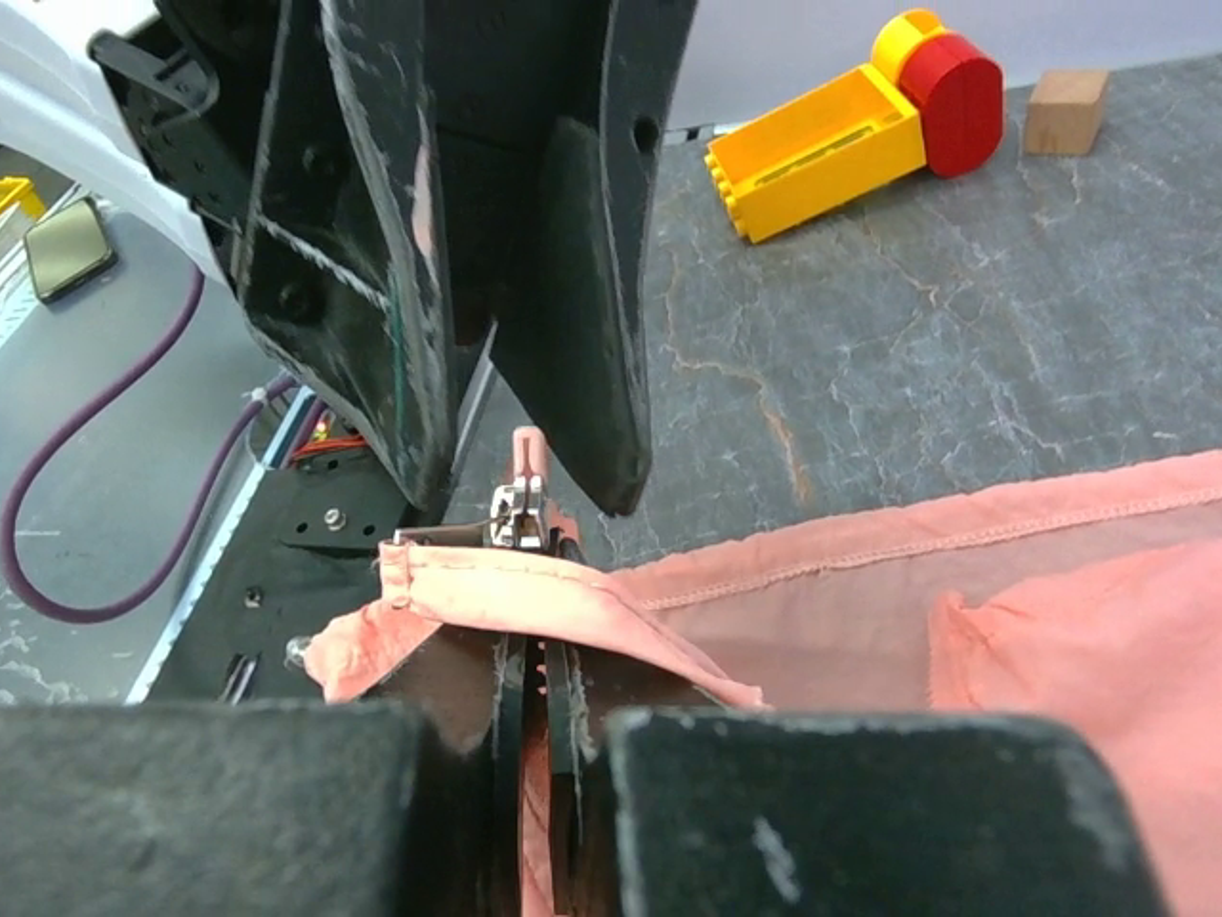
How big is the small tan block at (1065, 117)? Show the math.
Physical size ≈ 3.9 cm
Opposite edges: (1064, 153), (1067, 71)
Size in the image = √((1067 − 1064)² + (153 − 71)²) = 82 px
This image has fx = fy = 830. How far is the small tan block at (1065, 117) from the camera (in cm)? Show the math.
Depth = focal length × physical size / size in the image = 830 × 3.9 / 82 = 39.5 cm
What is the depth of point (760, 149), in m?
0.460
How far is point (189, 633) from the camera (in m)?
0.395
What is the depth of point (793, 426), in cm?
36.5
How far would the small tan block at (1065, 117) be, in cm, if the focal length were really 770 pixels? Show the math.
Depth = focal length × physical size / size in the image = 770 × 3.9 / 82 = 36.6 cm
